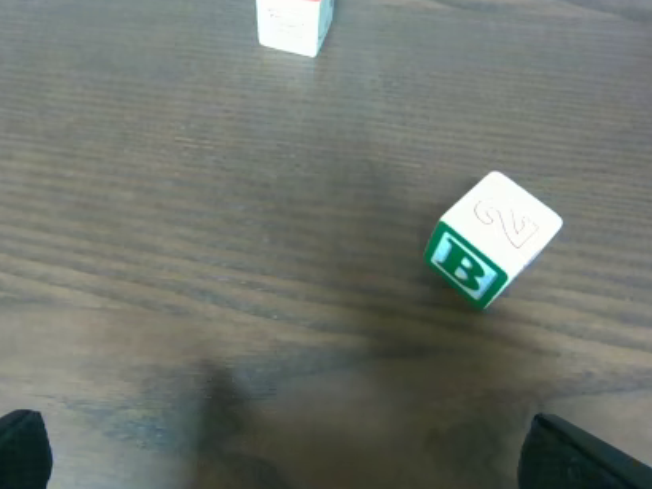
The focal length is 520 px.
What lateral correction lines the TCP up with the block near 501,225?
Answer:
right 7.5cm
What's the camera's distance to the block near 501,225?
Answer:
around 17.2cm
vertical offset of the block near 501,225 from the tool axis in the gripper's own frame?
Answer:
up 0.6cm
